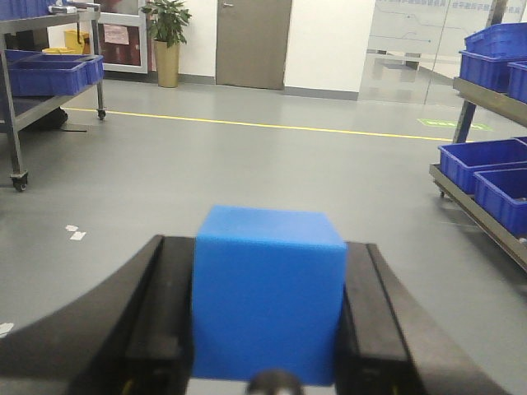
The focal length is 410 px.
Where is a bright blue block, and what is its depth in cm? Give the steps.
Pixel: (269, 267)
Endpoints: (193, 290), (340, 301)
Apparent span = sqrt((340 - 193)^2 + (301 - 290)^2) = 147 px
Real span: about 3.3 cm
Depth = focal length * real span / apparent span = 410 * 3.3 / 147 = 9.2 cm
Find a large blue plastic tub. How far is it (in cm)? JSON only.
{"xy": [492, 192], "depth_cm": 182.7}
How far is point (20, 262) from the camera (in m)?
1.644
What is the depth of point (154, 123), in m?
3.445
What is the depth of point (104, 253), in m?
1.743
